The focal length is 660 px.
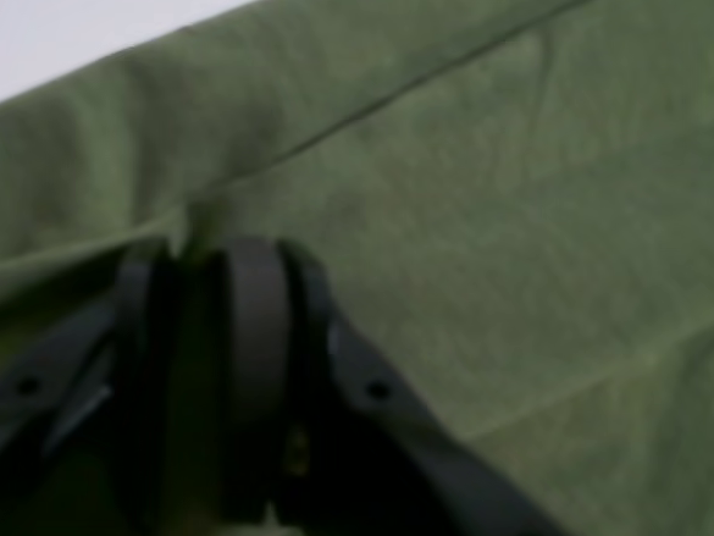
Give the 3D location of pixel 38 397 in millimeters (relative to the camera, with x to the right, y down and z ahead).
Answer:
(-39, 16, 74)

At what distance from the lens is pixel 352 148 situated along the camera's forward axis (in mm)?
137

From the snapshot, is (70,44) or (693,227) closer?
(70,44)

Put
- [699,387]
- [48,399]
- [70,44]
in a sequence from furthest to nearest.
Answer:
[699,387] → [70,44] → [48,399]

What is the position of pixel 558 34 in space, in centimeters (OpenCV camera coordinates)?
(4.0, -4.8, 15.7)

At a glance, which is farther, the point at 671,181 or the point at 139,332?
the point at 671,181

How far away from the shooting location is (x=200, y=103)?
0.126 m

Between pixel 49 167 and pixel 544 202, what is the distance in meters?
0.102

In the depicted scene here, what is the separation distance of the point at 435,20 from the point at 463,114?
2.1cm

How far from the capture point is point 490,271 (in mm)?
144

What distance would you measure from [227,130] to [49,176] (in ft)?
0.115

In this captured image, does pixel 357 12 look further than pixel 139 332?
Yes

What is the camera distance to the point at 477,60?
0.485ft

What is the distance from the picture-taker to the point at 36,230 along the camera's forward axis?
107 mm

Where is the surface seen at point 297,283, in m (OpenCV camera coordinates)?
(-0.009, 0.002, 0.098)

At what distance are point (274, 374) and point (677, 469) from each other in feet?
0.347

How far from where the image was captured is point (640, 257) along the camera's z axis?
156 mm

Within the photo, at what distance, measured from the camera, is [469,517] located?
66 millimetres

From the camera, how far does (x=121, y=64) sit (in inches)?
4.72

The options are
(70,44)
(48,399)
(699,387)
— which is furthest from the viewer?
(699,387)

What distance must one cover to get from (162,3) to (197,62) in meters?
0.013

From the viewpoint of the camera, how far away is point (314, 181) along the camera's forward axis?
0.439 feet

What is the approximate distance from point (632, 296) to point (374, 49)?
7.3 cm
